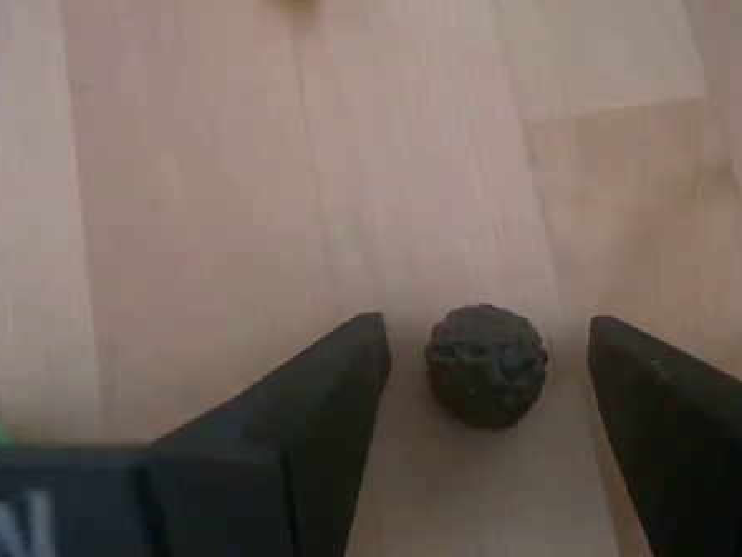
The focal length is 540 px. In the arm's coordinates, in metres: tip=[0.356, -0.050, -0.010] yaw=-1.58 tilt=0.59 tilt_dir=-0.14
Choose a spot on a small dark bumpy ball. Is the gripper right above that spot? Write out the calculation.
Small dark bumpy ball: pixel (484, 352)
Where the gripper would land: (488, 347)
Offset right in the image ≈ -0.003 m
Offset up in the image ≈ -0.002 m
Image right, in the arm's axes = (cos(yaw), sin(yaw)) = (cos(-1.58), sin(-1.58)) = (-0.009, -1.000)
Image up, in the arm's axes = (-sin(yaw), cos(yaw)) = (1.000, -0.009)
Move = offset right * image right + offset up * image up = -0.003 * (-0.009, -1.000) + (-0.002) * (1.000, -0.009) = (-0.002, 0.003) m
New position = tip + move = (0.356, -0.050) + (-0.002, 0.003) = (0.354, -0.047) m
Distance to move = sqrt((-0.002)^2 + 0.003^2) = 0.004 m
Lined up (within 0.02 m)? 0.004 < 0.02, so yes
